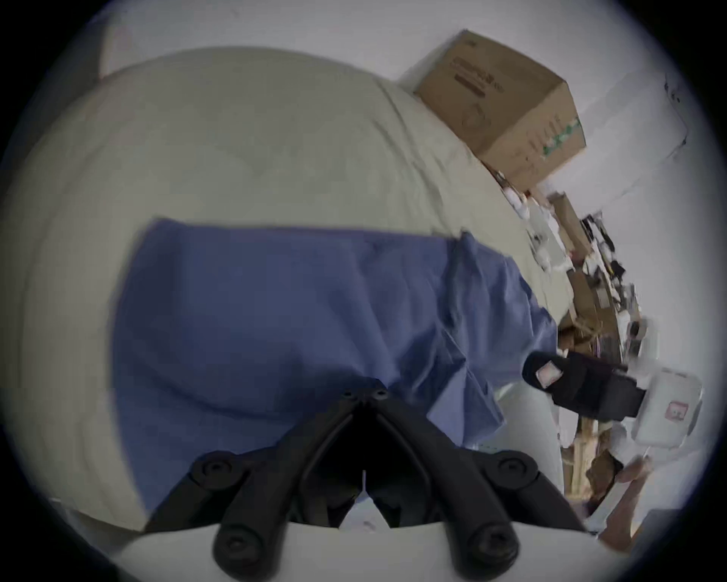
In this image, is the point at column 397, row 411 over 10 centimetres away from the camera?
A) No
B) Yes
A
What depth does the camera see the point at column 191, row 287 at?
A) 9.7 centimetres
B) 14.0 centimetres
A
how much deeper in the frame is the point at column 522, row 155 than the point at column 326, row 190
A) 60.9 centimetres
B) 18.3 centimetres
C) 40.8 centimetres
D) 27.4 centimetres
C
